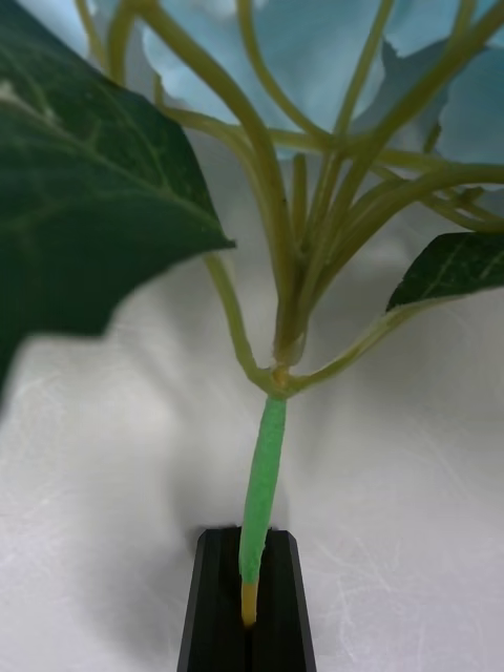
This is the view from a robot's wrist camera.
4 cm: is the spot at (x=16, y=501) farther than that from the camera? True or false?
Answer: True
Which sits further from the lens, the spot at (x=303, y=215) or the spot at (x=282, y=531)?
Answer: Between the spot at (x=303, y=215) and the spot at (x=282, y=531), the one that lies farther from the camera is the spot at (x=282, y=531).
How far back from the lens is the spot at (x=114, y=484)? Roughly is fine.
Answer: The distance between the lens and the spot at (x=114, y=484) is 10 cm.
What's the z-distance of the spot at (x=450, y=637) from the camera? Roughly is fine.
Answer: The distance from the camera to the spot at (x=450, y=637) is 12 cm.
